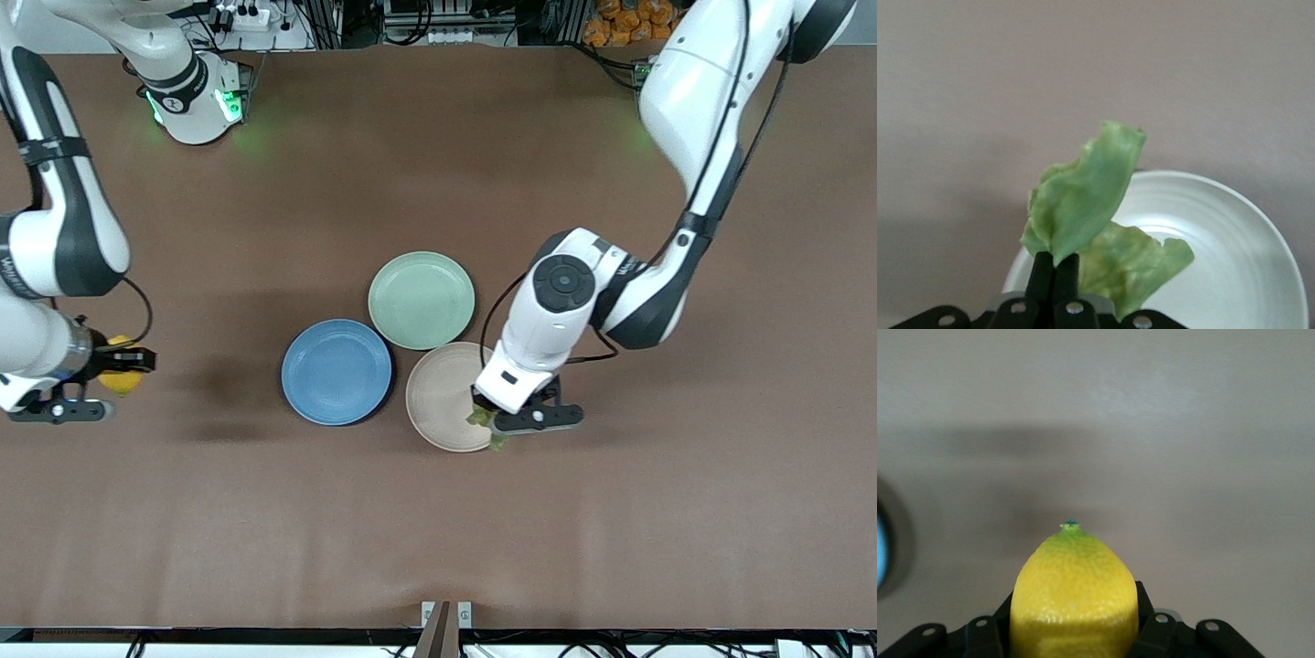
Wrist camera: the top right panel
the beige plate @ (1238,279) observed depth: 28.2 cm.
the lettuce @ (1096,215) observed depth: 15.0 cm.
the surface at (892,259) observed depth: 25.9 cm.
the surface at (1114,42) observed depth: 27.7 cm.
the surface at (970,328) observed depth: 11.3 cm.
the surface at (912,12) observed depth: 25.5 cm.
